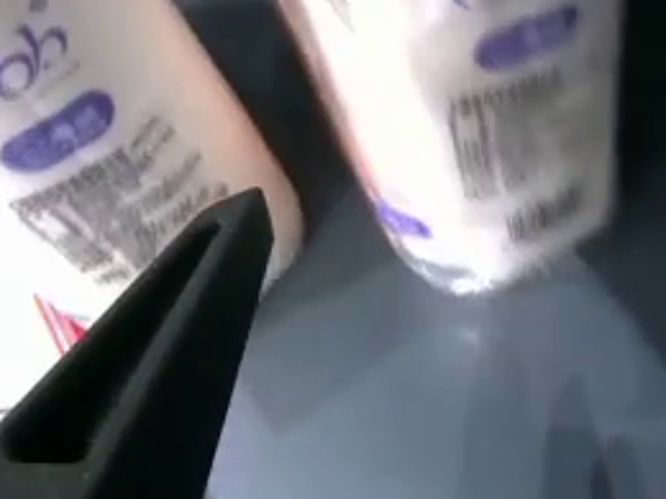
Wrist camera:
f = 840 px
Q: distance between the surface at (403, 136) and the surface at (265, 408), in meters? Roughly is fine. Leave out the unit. 0.11
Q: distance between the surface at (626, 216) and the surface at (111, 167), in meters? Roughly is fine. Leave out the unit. 0.15
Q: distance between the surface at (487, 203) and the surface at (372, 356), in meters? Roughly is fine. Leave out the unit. 0.07
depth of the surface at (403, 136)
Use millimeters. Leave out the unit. 193
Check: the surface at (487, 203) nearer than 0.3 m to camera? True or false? True.
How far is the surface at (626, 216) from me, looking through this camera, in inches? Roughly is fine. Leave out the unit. 10
